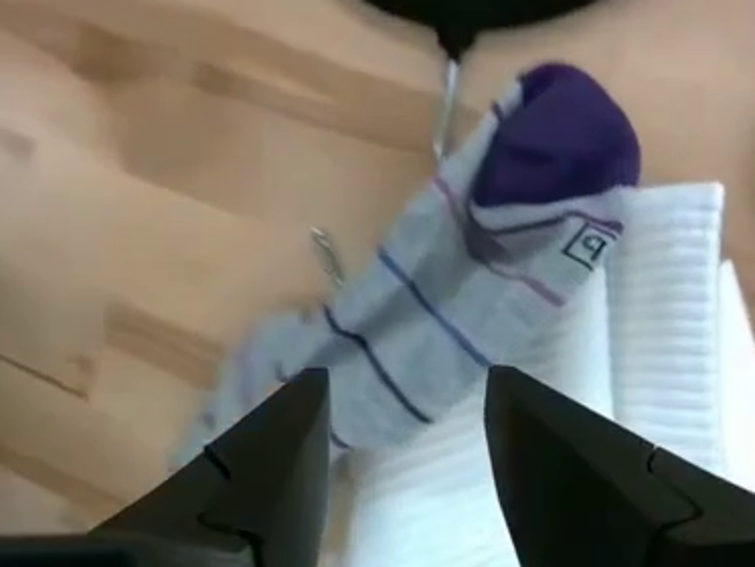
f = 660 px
[request] How much further along its pointing direction must the tool tip go to reach the level of the small white cloth at (648, 353)? Answer in a sentence.
[reply] Projected onto the approach axis, the distance from the fingertips to the small white cloth at (648, 353) comes to 5.6 cm.
[request] Figure out whether the small white cloth at (648, 353) lies left or right of the hand. Answer in a sentence.
[reply] For alignment with the small white cloth at (648, 353), the direction of travel is right.
